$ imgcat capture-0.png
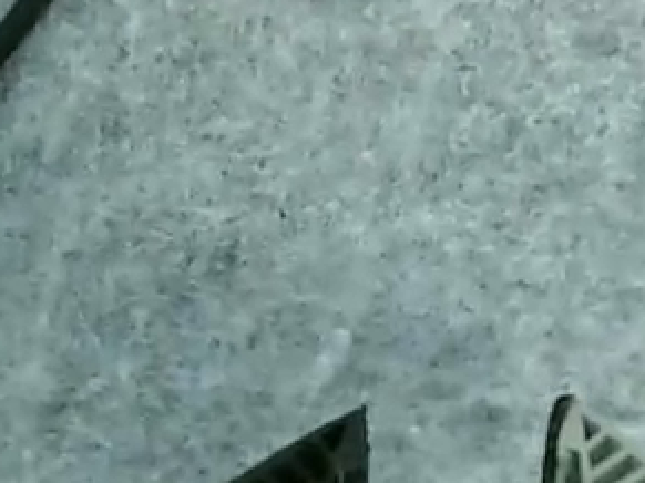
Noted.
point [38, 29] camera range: 14.6 cm
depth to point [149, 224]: 14.3 cm
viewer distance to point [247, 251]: 14.0 cm
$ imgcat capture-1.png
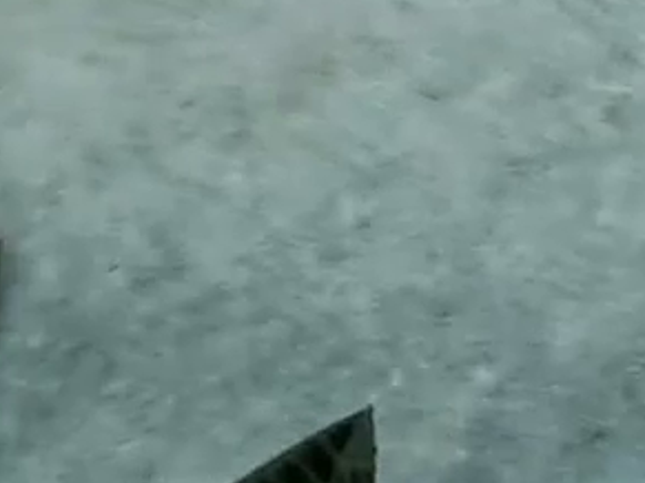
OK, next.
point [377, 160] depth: 18.5 cm
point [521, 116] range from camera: 17.7 cm
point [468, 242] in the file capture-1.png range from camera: 18.0 cm
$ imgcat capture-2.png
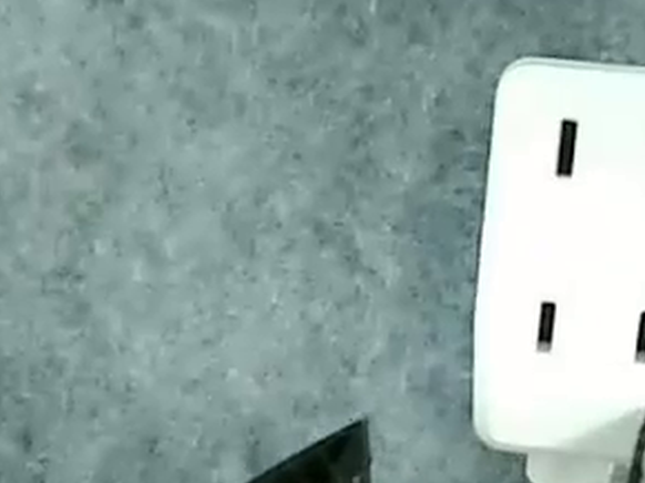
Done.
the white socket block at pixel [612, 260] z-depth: 11.7 cm
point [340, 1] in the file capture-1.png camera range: 18.6 cm
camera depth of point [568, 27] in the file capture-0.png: 13.0 cm
